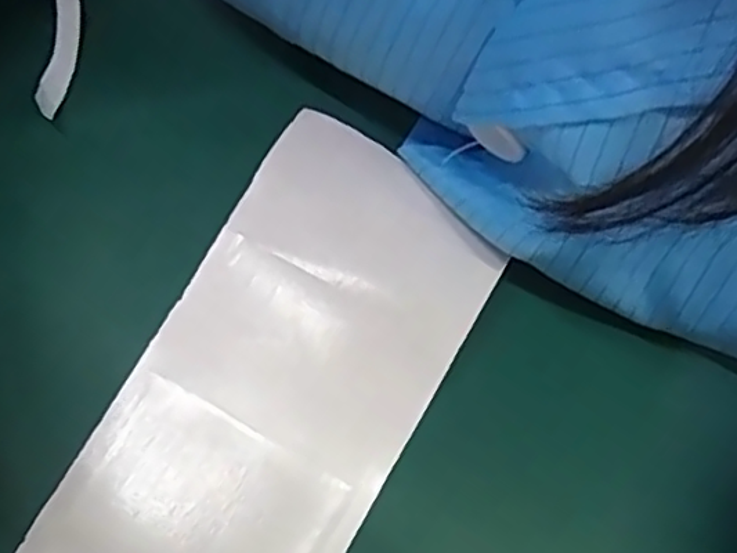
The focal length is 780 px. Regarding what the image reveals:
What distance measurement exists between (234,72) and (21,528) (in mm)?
155

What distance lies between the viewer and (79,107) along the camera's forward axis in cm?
26.0

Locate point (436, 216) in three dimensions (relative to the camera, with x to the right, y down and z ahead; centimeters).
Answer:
(2.0, -1.7, 24.5)

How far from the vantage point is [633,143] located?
18.7 cm

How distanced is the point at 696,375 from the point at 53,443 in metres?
0.192

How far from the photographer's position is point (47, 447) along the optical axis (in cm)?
21.7

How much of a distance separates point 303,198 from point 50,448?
0.351 feet

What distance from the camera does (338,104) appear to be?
0.260 metres

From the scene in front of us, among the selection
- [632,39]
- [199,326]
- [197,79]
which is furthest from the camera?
[197,79]

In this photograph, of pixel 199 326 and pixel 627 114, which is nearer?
pixel 627 114

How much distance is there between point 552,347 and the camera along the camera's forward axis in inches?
9.38

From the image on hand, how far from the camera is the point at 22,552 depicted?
0.207 m

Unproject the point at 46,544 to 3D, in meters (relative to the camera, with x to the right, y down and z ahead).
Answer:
(-0.091, 0.075, 0.207)

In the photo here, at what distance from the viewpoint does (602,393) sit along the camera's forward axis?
238 mm

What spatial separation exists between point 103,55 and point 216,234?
2.88 inches

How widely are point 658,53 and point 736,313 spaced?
0.232 ft

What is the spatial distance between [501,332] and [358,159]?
2.76 inches

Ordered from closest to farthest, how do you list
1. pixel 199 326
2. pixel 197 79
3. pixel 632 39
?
pixel 632 39 < pixel 199 326 < pixel 197 79

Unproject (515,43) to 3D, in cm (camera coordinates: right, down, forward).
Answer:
(3.3, -5.2, 19.1)

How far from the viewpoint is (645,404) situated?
0.780 feet

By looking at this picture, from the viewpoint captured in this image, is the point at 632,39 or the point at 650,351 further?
the point at 650,351

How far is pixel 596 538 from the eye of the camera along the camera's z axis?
0.733 feet
